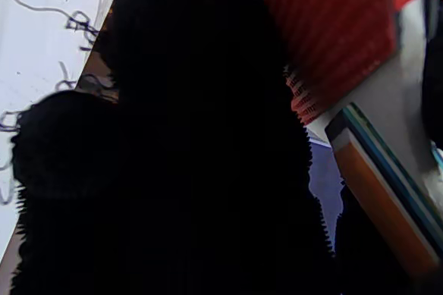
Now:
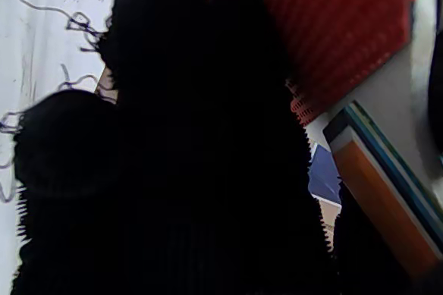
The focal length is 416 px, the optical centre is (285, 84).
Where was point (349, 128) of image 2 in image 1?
on the gripper
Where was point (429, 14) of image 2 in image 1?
on the gripper
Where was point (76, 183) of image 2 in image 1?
on the gripper
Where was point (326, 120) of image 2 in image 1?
on the gripper
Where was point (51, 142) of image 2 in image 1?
on the gripper
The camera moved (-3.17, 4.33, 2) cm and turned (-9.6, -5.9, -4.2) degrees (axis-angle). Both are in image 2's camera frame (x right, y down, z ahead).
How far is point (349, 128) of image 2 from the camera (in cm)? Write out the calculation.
In image 1: it moves with the camera, so can't triangulate
Depth ≈ 8.9 cm
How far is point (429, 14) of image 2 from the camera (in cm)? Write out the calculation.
In image 1: it moves with the camera, so can't triangulate
Depth ≈ 6.9 cm
